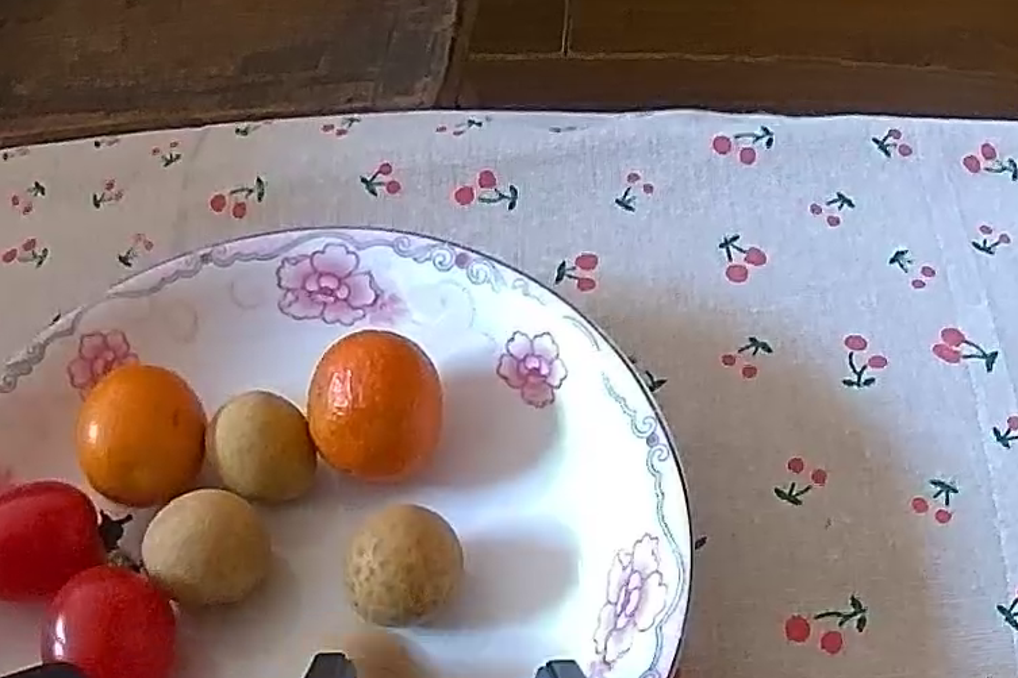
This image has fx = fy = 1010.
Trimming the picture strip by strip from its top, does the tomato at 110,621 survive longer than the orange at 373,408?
yes

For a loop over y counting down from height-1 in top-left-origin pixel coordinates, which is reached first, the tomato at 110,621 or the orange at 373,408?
the tomato

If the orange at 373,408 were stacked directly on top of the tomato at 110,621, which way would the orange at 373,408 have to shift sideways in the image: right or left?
left

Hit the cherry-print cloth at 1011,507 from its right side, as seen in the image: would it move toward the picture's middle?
yes

